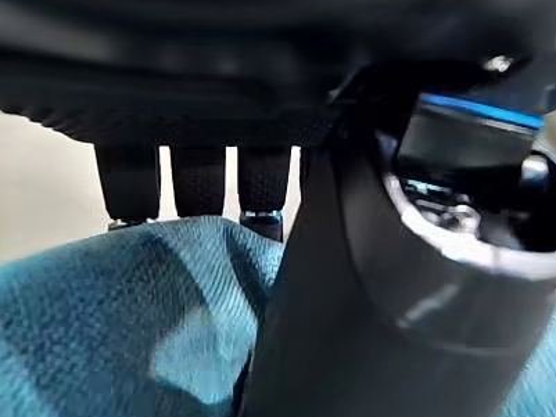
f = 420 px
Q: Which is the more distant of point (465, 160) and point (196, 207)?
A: point (196, 207)
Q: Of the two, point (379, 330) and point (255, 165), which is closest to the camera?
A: point (379, 330)
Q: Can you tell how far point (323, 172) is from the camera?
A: roughly 6.9 cm
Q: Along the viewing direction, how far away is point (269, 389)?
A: roughly 7.8 cm
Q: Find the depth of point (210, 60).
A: roughly 5.9 cm
